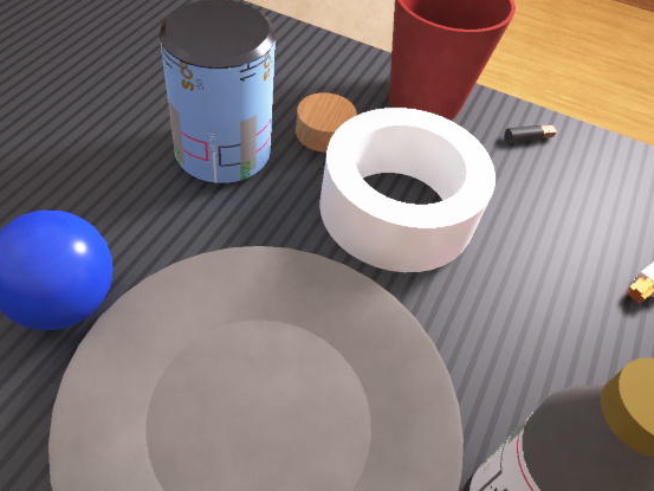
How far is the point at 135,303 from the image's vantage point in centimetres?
34.9

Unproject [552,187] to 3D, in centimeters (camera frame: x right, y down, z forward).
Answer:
(17.5, -4.5, 47.3)

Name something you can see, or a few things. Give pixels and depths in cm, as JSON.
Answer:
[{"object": "cylinder", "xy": [322, 118], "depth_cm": 46.3}, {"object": "can", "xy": [219, 88], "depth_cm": 36.6}, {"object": "plate", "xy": [256, 433], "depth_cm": 32.3}]

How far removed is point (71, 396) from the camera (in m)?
0.310

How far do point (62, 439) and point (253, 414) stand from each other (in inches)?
3.96

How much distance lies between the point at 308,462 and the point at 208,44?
0.252 m

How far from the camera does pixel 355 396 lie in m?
0.343

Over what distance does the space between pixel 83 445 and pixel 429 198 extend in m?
0.290

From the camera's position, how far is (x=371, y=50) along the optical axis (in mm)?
564

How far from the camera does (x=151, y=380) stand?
33.4 cm

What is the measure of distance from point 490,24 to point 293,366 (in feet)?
1.035

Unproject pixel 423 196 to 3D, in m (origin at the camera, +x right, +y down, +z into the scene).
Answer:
(0.073, -0.037, 0.452)

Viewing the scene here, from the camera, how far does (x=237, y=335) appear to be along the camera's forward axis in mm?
359

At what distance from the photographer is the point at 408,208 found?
1.240 ft

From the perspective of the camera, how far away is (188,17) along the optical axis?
0.376m
